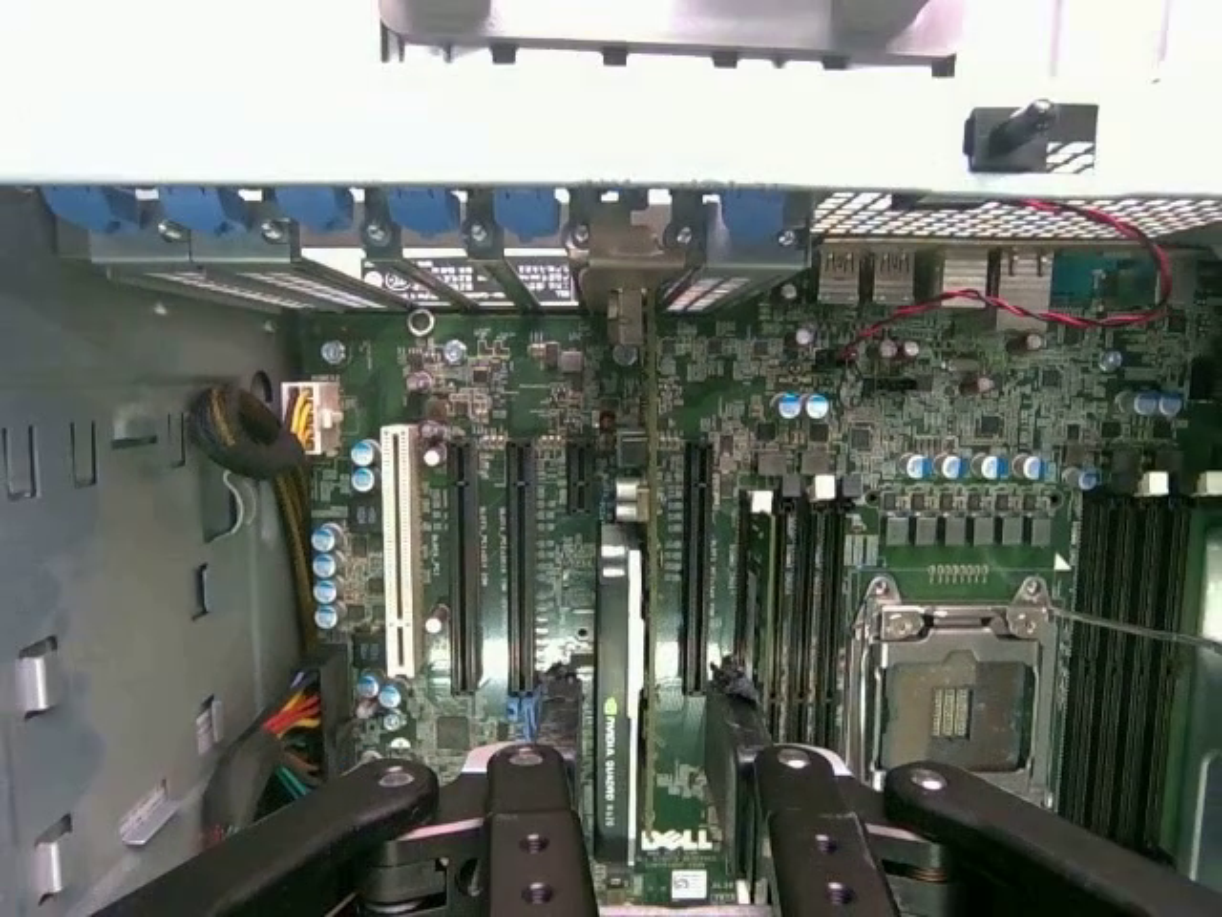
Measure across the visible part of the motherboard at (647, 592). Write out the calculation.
Actual size ≈ 28.3 cm
Edge pixels: (318, 632), (1105, 538)
Apparent size = √((1105 − 318)² + (632 − 538)²) = 793 px
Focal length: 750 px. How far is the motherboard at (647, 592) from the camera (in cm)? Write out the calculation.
Distance from the camera = focal length × actual size / apparent size = 750 × 28.3 / 793 = 26.8 cm
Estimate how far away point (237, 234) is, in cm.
14.5
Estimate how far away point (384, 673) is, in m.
0.27
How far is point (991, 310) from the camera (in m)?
0.23
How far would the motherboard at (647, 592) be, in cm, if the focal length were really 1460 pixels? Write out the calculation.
Distance from the camera = focal length × actual size / apparent size = 1460 × 28.3 / 793 = 52.1 cm
